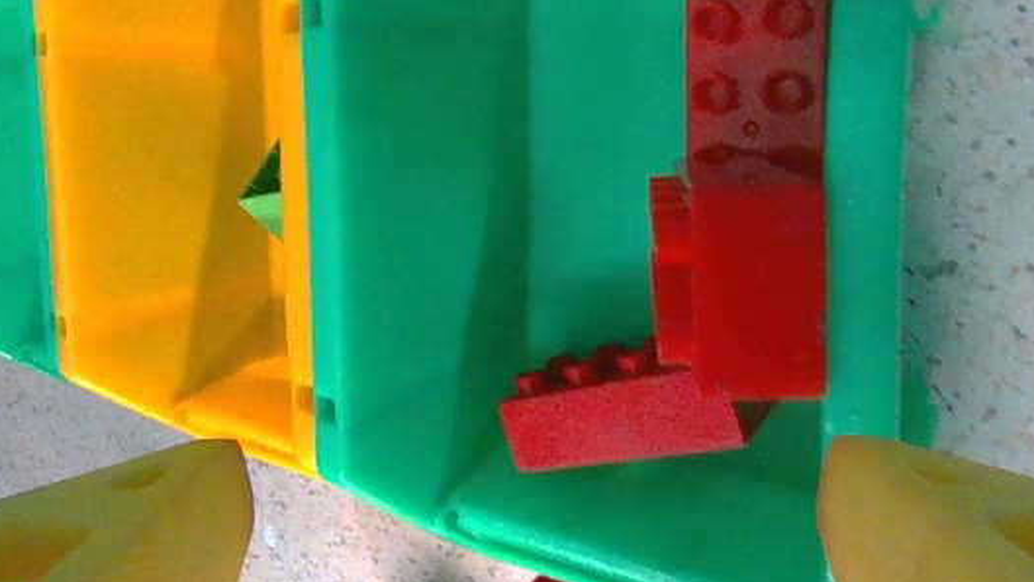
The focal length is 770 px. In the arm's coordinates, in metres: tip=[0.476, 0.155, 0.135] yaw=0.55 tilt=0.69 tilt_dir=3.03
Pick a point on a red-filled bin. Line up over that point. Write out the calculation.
Red-filled bin: at (420, 144)
Going straight down, the gripper lands at: (791, 302)
Gap right in the picture: about -0.075 m
Gap up in the picture: about 0.041 m
Picture right, in the arm's axes = (cos(yaw), sin(yaw)) = (cos(0.55), sin(0.55)) = (0.853, 0.523)
Picture up, in the arm's axes = (-sin(yaw), cos(yaw)) = (-0.523, 0.853)
Move = gap right * picture right + gap up * picture up = -0.075 * (0.853, 0.523) + 0.041 * (-0.523, 0.853) = (-0.085, -0.004) m
New position = tip + move = (0.476, 0.155) + (-0.085, -0.004) = (0.391, 0.151) m
Length of the move = sqrt((-0.085)^2 + (-0.004)^2) = 0.085 m
Lined up before the move (within 0.02 m)? 0.085 >= 0.02, so no
